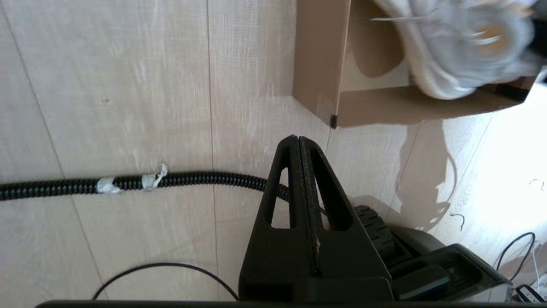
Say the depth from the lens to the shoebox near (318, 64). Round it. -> The camera is separated from the shoebox near (318, 64) by 34 cm.
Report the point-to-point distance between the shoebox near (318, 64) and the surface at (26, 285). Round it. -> The distance separating the shoebox near (318, 64) and the surface at (26, 285) is roughly 57 cm.
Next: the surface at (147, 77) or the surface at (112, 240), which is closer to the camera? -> Out of the surface at (147, 77) and the surface at (112, 240), closest to the camera is the surface at (147, 77).
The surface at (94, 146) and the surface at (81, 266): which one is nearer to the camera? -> Between the surface at (94, 146) and the surface at (81, 266), the one that comes first in depth is the surface at (94, 146).
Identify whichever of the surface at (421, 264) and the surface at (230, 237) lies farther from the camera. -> Checking the surface at (421, 264) against the surface at (230, 237), the farther from the camera turns out to be the surface at (230, 237).
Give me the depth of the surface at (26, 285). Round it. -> The surface at (26, 285) sits 46 cm from the camera.
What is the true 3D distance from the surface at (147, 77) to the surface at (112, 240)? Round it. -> The 3D distance between the surface at (147, 77) and the surface at (112, 240) comes to 29 cm.
